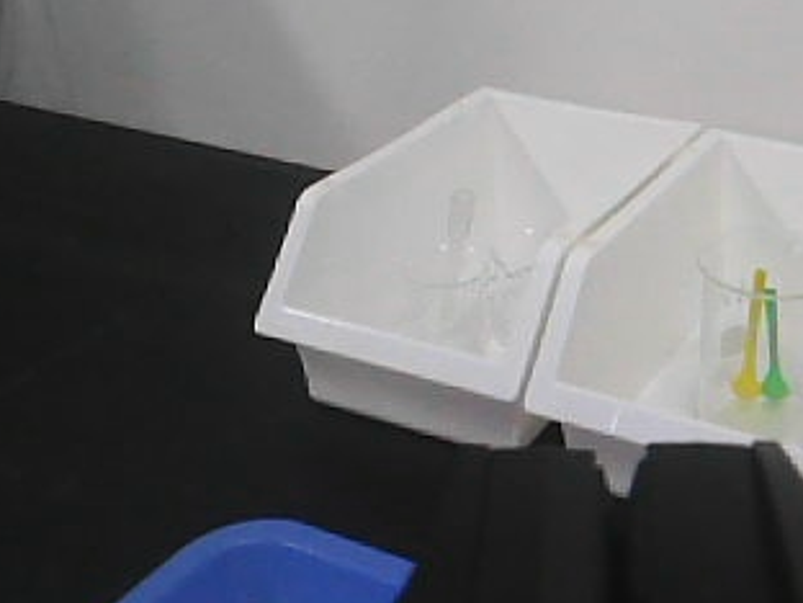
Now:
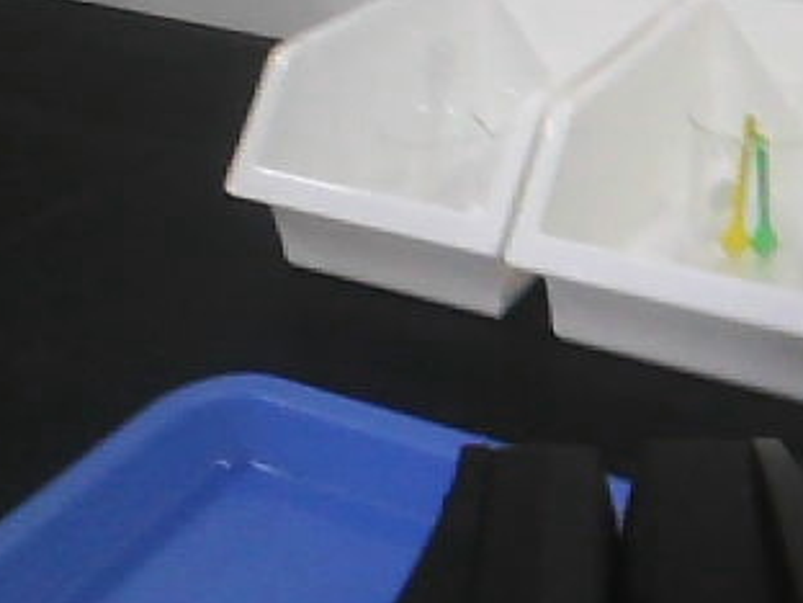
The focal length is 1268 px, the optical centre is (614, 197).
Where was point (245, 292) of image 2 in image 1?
[268, 430]
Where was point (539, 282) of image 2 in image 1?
[556, 428]
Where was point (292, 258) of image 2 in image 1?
[317, 397]
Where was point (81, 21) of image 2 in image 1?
[111, 145]
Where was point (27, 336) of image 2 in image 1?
[55, 473]
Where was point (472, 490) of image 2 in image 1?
on the gripper
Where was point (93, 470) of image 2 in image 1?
out of view
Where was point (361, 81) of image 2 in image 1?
[386, 222]
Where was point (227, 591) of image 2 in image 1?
out of view
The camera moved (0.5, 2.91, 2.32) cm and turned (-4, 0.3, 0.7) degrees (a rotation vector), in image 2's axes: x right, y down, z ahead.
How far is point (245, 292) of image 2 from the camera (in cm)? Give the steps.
In image 1: (268, 430)
Lens distortion: small
Without the rotation = (268, 430) rotated by (4, -0.3, -0.7) degrees = (267, 344)
Parallax in y = 344 - 292 = 52 px
Pixels from centre = 344 - 197 = 147 px
Depth = (focal length * move down - pixels from centre * move ahead) / parallax = (1268 * 2.91 - 147 * 2.32) / 52 = (3689.88 - 341.04) / 52 = 3348.84 / 52 = 64.4 cm
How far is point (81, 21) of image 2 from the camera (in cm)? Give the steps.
In image 1: (111, 145)
Lens distortion: small
Without the rotation = (111, 145) rotated by (4, -0.3, -0.7) degrees = (100, 62)
Parallax in y = 62 - 21 = 41 px
Pixels from centre = 62 - 197 = -135 px
Depth = (focal length * move down - pixels from centre * move ahead) / parallax = (1268 * 2.91 - (-135) * 2.32) / 41 = (3689.88 - (-313.2)) / 41 = 4003.08 / 41 = 97.6 cm
